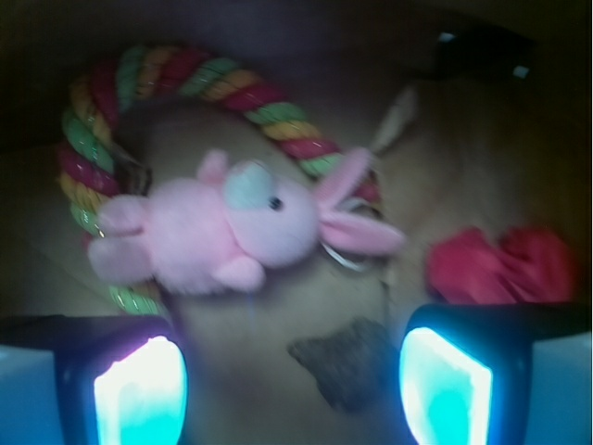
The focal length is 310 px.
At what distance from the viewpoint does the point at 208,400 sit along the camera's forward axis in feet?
0.409

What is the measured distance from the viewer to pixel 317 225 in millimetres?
114

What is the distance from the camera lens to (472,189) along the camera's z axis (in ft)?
0.453

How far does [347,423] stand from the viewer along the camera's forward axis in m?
0.127

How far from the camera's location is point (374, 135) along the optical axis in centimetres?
14.2

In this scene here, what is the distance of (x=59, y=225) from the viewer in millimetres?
131

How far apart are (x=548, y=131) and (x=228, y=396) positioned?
170 millimetres

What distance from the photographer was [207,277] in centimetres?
10.6

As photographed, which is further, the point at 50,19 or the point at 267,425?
the point at 267,425

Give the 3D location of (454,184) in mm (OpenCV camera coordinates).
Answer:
(80, -19, 138)

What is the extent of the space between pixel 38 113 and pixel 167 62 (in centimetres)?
6.3

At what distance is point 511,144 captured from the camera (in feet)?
0.421

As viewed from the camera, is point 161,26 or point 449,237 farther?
point 449,237

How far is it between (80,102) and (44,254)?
7.0cm

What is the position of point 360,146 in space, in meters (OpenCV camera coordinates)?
(0.037, -0.037, 0.141)

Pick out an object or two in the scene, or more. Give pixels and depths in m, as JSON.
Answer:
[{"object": "rock", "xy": [348, 363], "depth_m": 0.120}, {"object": "pink plush bunny", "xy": [227, 228], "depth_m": 0.106}, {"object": "red crumpled paper wad", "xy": [500, 263], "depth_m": 0.104}]

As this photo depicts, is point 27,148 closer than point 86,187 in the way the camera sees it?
No

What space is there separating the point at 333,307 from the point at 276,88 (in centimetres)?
9.8
